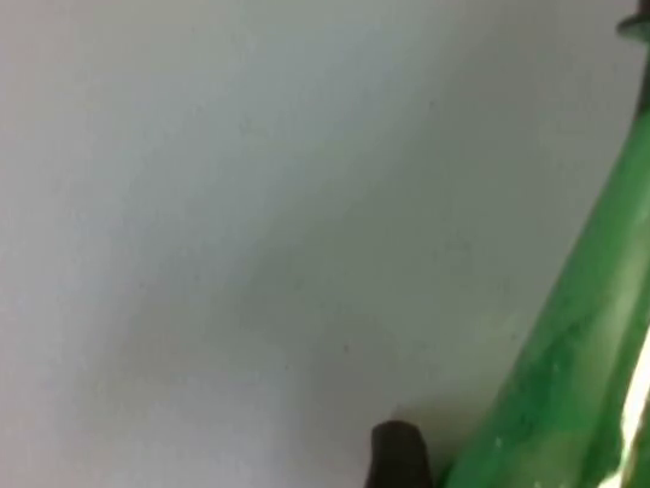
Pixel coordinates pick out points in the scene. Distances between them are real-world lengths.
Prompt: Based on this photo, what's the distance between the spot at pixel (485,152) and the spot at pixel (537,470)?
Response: About 0.047 meters.

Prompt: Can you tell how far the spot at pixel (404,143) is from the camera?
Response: About 0.108 meters.

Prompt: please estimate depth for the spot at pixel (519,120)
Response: About 0.108 meters.

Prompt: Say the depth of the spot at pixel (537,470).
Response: About 0.108 meters.

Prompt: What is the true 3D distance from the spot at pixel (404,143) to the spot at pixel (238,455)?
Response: About 0.056 meters.

